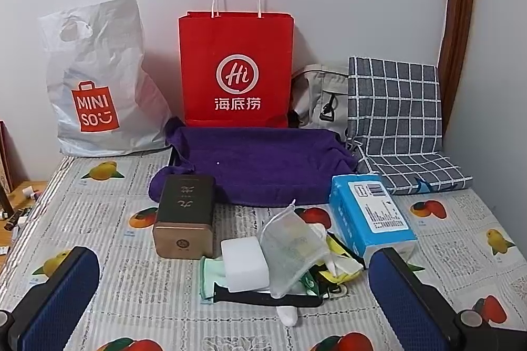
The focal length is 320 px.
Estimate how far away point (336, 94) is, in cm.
67.6
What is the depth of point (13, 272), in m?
0.380
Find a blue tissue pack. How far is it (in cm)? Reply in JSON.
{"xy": [370, 220], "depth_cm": 42.6}
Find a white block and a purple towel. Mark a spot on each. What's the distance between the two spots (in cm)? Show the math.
White block: pixel (247, 273), depth ~ 36.3 cm
Purple towel: pixel (259, 166), depth ~ 63.6 cm
Offset in the image plane ~ 12.4 cm
Depth offset = 63.6 - 36.3 = 27.3 cm
Straight-line distance = sqrt(offset in the image plane**2 + depth offset**2) = sqrt(12.4**2 + 27.3**2) = 30.0 cm
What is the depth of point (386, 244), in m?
0.392
